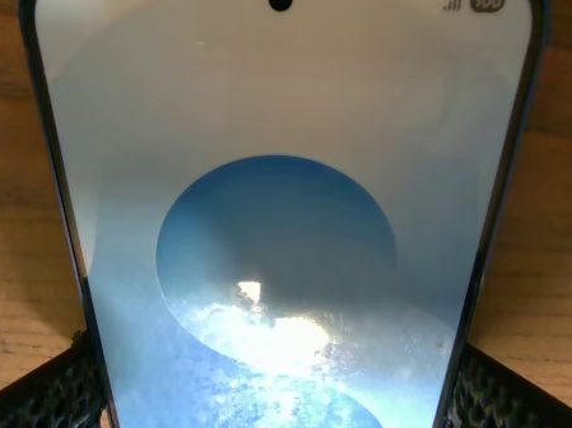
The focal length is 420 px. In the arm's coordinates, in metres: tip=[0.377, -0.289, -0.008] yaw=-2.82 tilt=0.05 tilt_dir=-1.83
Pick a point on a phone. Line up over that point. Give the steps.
Phone: at (282, 124)
Where the gripper would land: (271, 366)
Error right in the picture ≈ 0.001 m
Error up in the picture ≈ 0.057 m
Picture right, in the arm's axes = (cos(yaw), sin(yaw)) = (cos(-2.82), sin(-2.82)) = (-0.949, -0.316)
Picture up, in the arm's axes = (-sin(yaw), cos(yaw)) = (0.316, -0.949)
Move = error right * picture right + error up * picture up = 0.001 * (-0.949, -0.316) + 0.057 * (0.316, -0.949) = (0.017, -0.054) m
Goal = tip + move = (0.377, -0.289) + (0.017, -0.054) = (0.394, -0.343) m
Distance to move = sqrt(0.017^2 + (-0.054)^2) = 0.057 m
Lined up to begin with (within 0.02 m)? 0.057 >= 0.02, so no
